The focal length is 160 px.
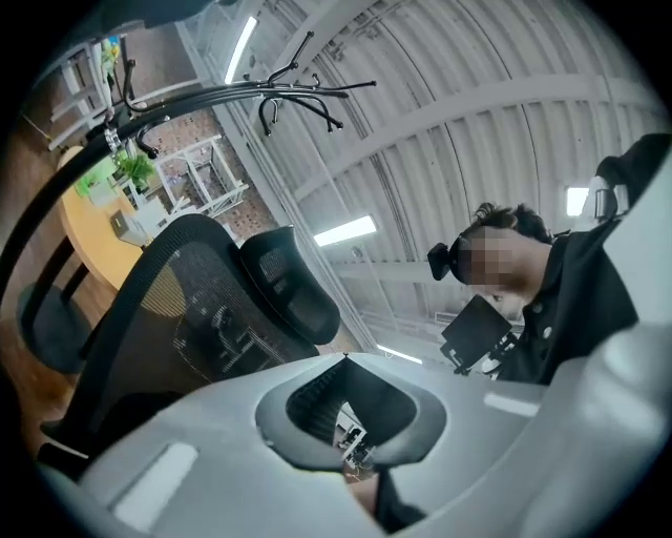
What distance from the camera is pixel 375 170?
172.9cm

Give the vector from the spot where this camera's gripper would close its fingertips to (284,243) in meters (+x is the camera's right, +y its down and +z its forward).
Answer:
(-0.126, -0.114, 0.211)

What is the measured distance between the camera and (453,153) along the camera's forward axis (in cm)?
110.4

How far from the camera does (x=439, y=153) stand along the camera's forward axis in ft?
3.916

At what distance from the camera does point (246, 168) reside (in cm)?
231.4

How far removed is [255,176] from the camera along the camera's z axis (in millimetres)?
2429

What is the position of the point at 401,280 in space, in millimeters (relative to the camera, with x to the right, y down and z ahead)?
(907, 118, 2232)

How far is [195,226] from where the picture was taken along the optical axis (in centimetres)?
20.0

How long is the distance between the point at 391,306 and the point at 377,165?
257.7 centimetres

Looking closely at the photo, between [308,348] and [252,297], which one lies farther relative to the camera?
[308,348]

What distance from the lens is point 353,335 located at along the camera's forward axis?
3.999 m

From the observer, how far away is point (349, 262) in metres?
3.172

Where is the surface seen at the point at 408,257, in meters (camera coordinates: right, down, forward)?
(1.034, -0.210, 2.250)

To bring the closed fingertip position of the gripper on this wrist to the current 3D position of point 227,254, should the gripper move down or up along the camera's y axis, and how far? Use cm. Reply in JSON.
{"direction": "up", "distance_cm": 8.5}

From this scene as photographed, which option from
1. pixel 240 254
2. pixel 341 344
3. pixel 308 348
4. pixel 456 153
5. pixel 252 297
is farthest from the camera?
pixel 341 344

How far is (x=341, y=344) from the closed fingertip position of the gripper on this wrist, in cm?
408.8

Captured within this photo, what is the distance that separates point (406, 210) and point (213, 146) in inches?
110.79

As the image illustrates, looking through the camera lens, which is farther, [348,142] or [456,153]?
[348,142]

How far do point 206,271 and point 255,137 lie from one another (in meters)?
3.203

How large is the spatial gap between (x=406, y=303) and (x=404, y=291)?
11.66 inches

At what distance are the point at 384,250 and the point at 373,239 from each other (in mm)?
260

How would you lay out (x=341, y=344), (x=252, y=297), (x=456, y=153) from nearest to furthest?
1. (x=252, y=297)
2. (x=456, y=153)
3. (x=341, y=344)

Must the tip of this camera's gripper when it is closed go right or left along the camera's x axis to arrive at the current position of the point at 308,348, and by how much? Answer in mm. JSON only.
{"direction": "left", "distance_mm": 102}

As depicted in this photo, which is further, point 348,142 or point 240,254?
point 348,142

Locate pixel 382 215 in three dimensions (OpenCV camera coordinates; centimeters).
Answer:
(58.9, -77.0, 206.3)

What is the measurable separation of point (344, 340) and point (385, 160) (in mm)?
3850

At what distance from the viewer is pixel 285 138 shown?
213.4 centimetres
